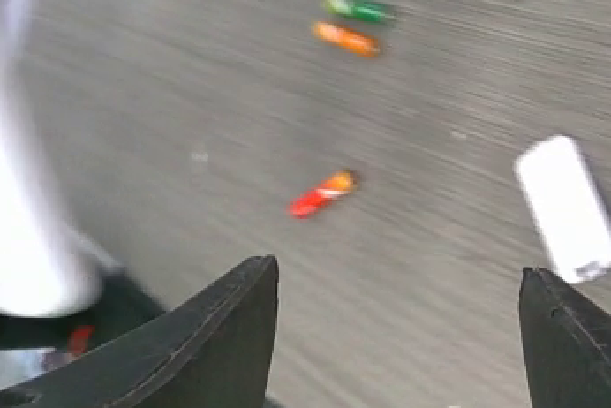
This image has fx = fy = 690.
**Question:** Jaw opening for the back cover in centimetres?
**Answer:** Approximately 2.9 centimeters

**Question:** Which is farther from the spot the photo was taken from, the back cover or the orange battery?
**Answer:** The orange battery

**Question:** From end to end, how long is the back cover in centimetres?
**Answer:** Approximately 6.3 centimeters

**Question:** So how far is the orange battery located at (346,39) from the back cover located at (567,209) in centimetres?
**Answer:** Approximately 15.3 centimeters

